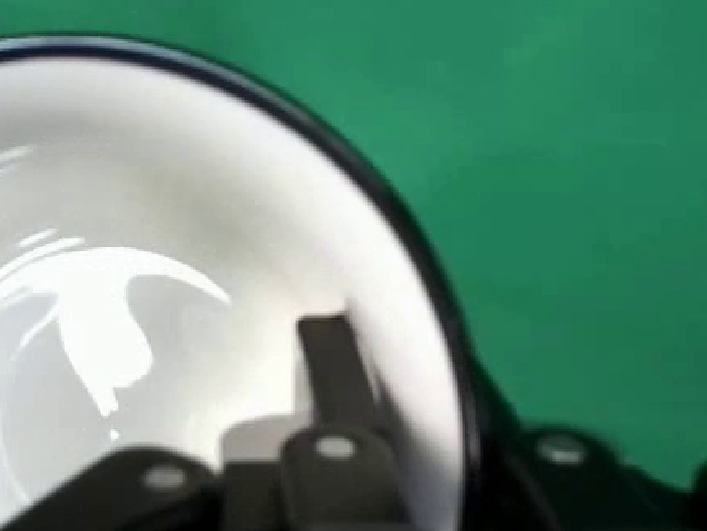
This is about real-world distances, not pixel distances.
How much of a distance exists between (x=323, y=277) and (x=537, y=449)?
0.045 metres

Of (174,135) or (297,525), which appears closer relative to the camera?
(297,525)

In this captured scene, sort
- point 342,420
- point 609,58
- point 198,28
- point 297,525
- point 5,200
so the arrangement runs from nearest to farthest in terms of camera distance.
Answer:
1. point 297,525
2. point 342,420
3. point 5,200
4. point 198,28
5. point 609,58

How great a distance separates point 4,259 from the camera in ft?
0.556

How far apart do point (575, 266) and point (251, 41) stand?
97 mm

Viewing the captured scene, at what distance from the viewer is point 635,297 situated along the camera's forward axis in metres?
0.307

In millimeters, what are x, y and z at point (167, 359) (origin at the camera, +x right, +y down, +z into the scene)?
(-28, 14, 178)

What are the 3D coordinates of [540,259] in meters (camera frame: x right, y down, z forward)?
(0.044, -0.001, 0.297)

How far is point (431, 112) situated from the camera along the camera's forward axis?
277 mm

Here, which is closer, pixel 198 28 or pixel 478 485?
pixel 478 485

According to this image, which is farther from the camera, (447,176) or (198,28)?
(447,176)

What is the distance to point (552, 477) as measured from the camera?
12.6 cm

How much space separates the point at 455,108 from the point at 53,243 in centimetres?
13.1

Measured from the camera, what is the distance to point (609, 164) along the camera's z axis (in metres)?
0.292

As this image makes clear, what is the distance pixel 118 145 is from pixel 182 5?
105 millimetres

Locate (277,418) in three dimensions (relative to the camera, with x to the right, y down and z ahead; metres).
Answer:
(-0.011, 0.021, 0.167)

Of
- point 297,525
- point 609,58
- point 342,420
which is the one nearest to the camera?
point 297,525

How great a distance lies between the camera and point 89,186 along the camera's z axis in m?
0.163

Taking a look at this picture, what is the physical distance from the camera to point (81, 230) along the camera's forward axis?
6.67 inches

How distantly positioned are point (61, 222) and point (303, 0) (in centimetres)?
11.0

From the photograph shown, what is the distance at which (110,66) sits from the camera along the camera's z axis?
0.145 meters

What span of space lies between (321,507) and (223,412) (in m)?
0.067

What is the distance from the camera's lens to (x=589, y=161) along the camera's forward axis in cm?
29.0
